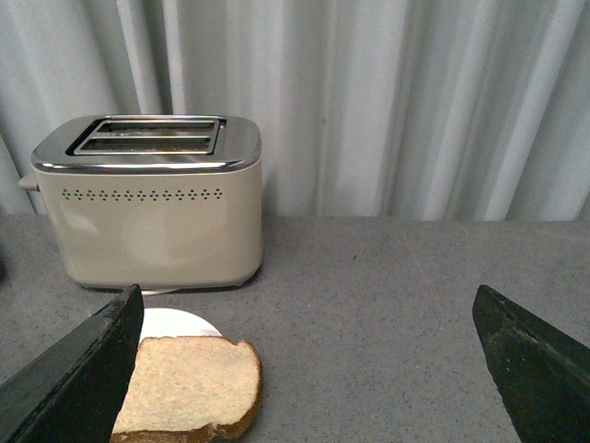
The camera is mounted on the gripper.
Distance of the plate at pixel (162, 322) from the gripper fingertips? I need it in centimeters. Round it. Return JSON.
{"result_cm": 39}
How far the fingers are from the toaster at pixel (153, 197)? I need it in centimeters. Round it. Return JSON.
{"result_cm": 35}
how far forward must the claw go to be level with the bread at pixel (196, 386)
I need it in centimeters. Round it. Return JSON.
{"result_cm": 16}
